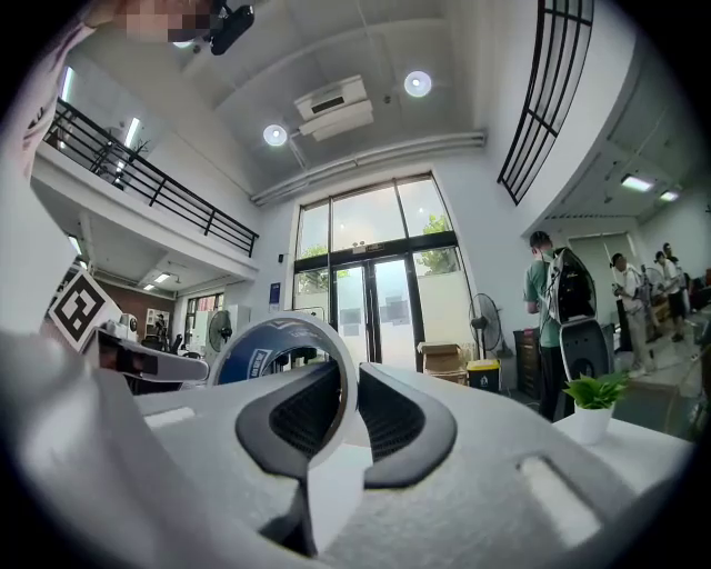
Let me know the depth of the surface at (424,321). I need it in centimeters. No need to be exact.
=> 261 centimeters
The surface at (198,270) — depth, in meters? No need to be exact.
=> 3.50 meters
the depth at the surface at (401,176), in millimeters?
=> 3481 millimeters
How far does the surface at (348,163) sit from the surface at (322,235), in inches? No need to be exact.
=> 69 inches
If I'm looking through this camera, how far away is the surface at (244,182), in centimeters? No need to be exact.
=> 371 centimeters
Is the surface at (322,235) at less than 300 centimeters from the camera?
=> No
